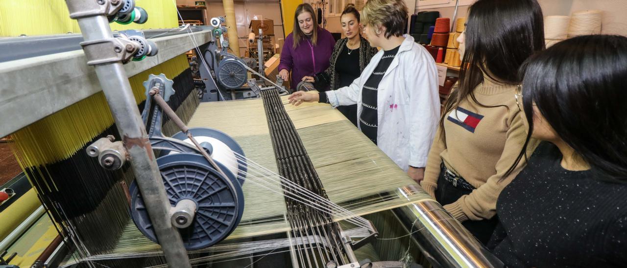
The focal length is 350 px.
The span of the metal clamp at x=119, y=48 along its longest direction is 0.12 m.
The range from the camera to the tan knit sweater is 1.28 m.
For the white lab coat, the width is 0.54 m.
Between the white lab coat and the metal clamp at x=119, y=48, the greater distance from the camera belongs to the white lab coat.
